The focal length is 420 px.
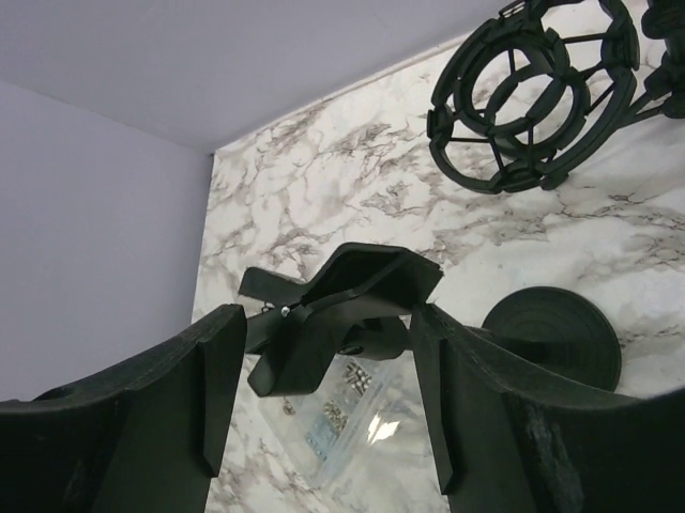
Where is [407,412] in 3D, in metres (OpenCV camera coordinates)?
(0.063, 0.156, 0.427)

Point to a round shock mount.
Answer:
[530,96]

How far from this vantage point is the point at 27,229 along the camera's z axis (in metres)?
0.636

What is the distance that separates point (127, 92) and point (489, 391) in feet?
2.419

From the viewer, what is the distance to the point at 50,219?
660 millimetres

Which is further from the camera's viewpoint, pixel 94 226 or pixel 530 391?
pixel 94 226

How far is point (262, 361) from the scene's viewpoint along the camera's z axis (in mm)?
163

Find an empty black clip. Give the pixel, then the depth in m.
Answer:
(343,305), 0.149 m

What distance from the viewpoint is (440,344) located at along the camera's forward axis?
0.356 ft

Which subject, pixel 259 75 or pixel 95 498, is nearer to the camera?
pixel 95 498

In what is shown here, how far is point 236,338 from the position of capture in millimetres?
138

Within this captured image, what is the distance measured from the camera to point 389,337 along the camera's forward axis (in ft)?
0.651

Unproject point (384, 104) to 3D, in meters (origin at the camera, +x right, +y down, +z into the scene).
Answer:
(0.049, -0.194, 0.526)

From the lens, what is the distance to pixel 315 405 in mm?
507

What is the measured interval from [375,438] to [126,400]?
0.420 m

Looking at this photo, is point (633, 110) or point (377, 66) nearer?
point (633, 110)

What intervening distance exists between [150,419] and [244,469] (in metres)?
0.589

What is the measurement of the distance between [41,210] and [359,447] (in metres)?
0.599

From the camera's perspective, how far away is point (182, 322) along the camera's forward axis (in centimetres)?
80.0
